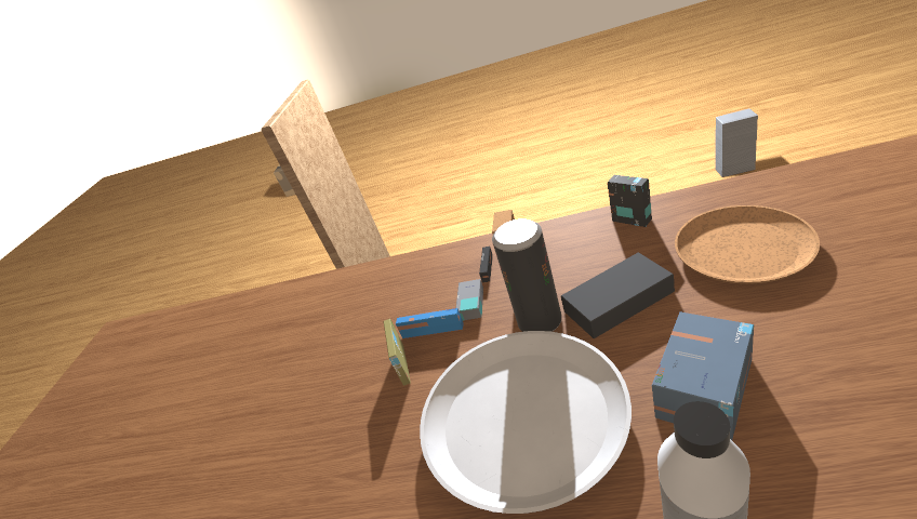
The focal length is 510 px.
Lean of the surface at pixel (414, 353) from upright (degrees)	90
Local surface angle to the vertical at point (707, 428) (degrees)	90
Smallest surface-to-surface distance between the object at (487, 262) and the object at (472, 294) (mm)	12
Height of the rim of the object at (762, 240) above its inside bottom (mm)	11
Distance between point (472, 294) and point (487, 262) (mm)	66
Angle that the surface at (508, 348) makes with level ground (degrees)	36
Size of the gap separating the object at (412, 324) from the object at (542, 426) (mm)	58
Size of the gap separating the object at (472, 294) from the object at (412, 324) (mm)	4
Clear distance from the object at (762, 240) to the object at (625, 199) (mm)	51
